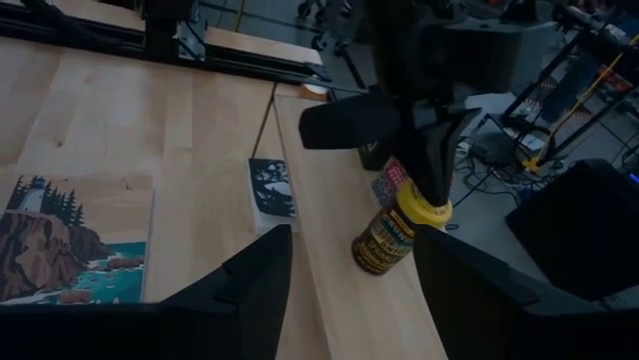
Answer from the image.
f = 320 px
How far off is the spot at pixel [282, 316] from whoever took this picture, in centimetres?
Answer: About 9.1 cm.
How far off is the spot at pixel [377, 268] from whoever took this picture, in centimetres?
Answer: About 33.0 cm.
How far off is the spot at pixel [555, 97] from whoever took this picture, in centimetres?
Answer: About 259.9 cm.
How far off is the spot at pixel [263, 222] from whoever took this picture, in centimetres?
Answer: About 48.1 cm.
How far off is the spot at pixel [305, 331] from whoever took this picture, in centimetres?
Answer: About 42.4 cm.
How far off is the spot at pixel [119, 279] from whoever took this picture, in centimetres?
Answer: About 37.0 cm.
